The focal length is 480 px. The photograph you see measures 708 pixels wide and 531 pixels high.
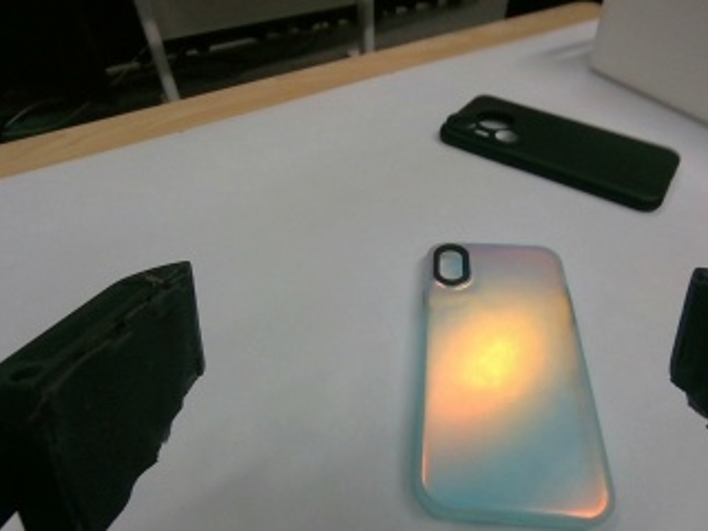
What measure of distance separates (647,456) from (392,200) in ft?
0.661

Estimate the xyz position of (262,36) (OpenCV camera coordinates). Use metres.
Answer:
(-0.390, -0.984, 2.095)

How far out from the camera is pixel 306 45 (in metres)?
2.104

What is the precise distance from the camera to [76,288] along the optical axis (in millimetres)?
272

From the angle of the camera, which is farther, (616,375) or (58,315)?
(58,315)

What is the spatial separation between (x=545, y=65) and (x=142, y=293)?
1.590ft

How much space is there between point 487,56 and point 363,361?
1.257 feet

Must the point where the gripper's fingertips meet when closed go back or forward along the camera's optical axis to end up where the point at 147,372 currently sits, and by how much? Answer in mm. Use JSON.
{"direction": "back", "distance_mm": 38}

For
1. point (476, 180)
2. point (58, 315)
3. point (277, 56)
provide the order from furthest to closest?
1. point (277, 56)
2. point (476, 180)
3. point (58, 315)

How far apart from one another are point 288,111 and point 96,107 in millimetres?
1626

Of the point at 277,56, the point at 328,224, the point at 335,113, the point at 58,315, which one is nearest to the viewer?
the point at 58,315

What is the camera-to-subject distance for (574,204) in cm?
30.6

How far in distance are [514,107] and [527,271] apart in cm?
17.9

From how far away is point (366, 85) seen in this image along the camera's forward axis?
43.8 cm

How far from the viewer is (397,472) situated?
0.192m

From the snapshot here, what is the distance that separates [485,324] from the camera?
23.9cm

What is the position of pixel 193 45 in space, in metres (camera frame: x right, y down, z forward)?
(-0.648, -0.895, 2.002)

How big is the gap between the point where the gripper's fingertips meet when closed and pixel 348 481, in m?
0.113

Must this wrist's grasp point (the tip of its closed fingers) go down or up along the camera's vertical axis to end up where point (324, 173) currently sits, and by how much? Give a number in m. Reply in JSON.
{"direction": "up", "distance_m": 0.072}

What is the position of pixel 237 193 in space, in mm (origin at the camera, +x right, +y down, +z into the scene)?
(-77, -48, 329)

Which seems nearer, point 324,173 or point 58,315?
point 58,315

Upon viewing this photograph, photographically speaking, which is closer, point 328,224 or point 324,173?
point 328,224

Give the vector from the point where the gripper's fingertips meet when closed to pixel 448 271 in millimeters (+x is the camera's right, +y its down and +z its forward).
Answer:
(34, -5, 152)

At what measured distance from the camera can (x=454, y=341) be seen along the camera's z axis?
0.234 m

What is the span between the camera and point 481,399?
0.211 meters

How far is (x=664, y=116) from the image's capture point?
0.383 meters

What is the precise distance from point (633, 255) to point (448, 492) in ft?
0.597
